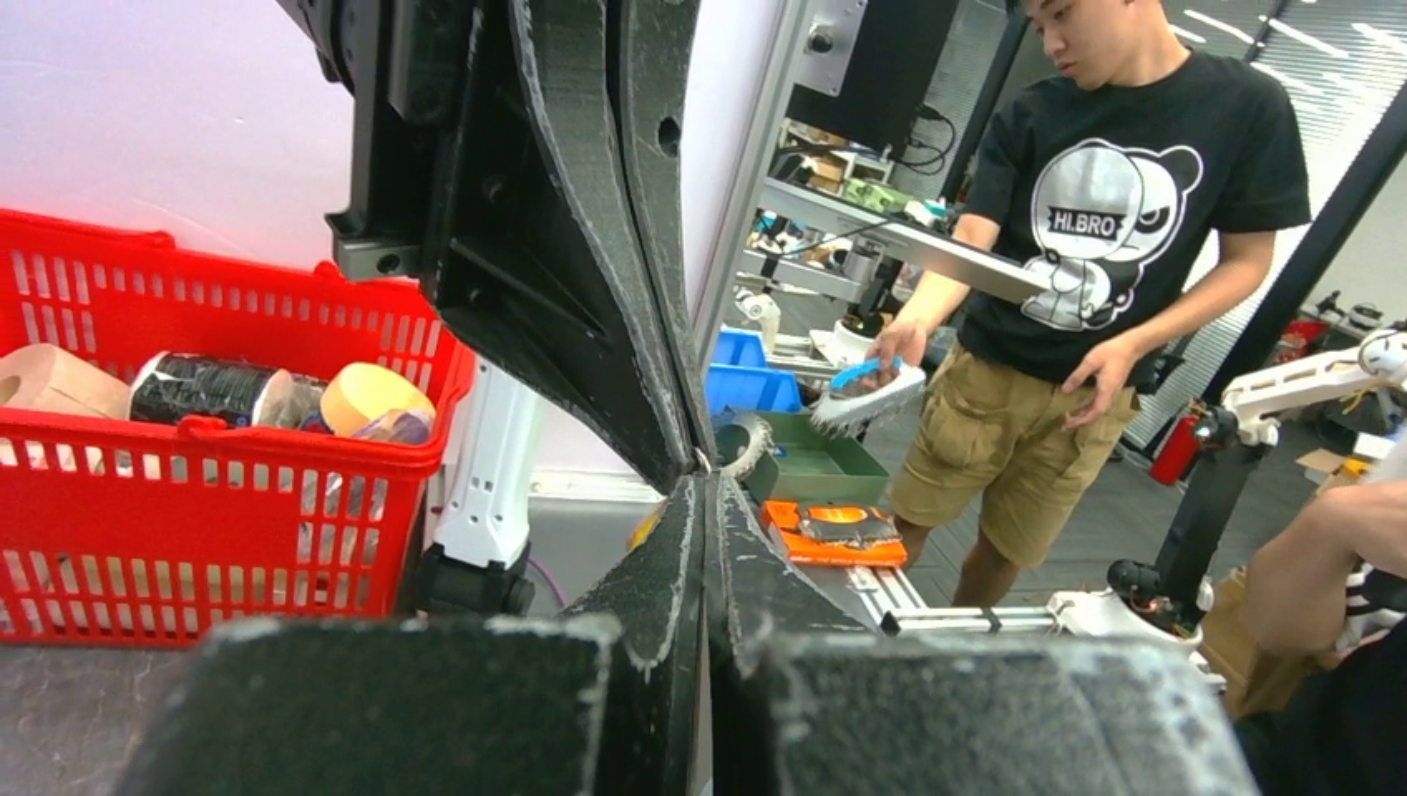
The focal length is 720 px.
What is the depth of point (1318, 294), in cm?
368.7
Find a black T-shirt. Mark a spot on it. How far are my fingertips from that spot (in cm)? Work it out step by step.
Where the fingertips would meet: pixel (706, 489), depth: about 14.9 cm
Black T-shirt: pixel (1120, 169), depth: about 106.2 cm
Ahead = object depth - fingertip depth = 106.2 - 14.9 = 91.3 cm
Right of the fingertips: about 60.8 cm
Down from the fingertips: about -36.3 cm
Total distance = sqrt(ahead^2 + right^2 + down^2) = sqrt(91.3^2 + 60.8^2 + (-36.3)^2) = 115.5 cm
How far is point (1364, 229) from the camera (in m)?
3.48
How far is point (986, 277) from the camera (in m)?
0.92
